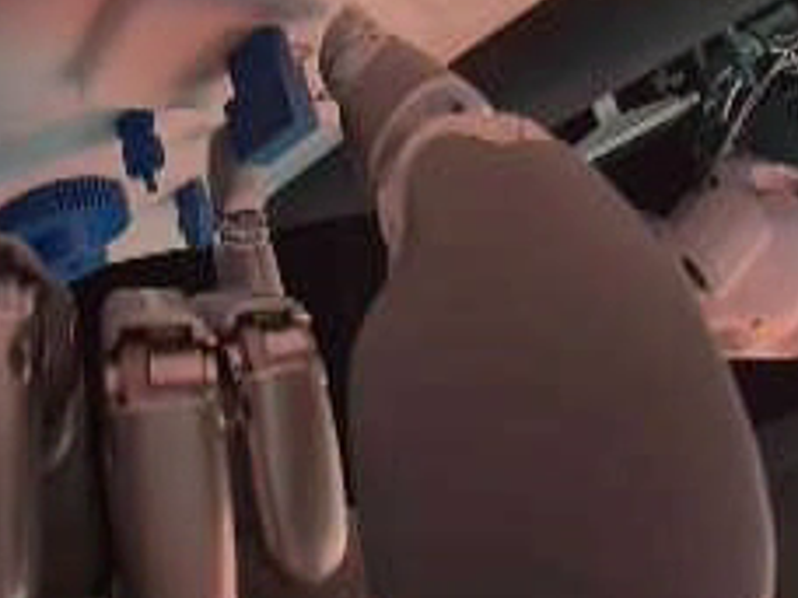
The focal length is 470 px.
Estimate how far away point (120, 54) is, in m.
0.10
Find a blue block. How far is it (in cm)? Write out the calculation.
Location: (267, 113)
Endpoints: (244, 40), (282, 152)
Size in pixels = √((282 − 244)² + (152 − 40)²) = 118 px
Real size ≈ 2.8 cm
Depth = focal length × real size ÷ size in pixels = 470 × 2.8 ÷ 118 = 11.2 cm
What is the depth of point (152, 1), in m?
0.09
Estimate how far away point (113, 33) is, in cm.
9.5
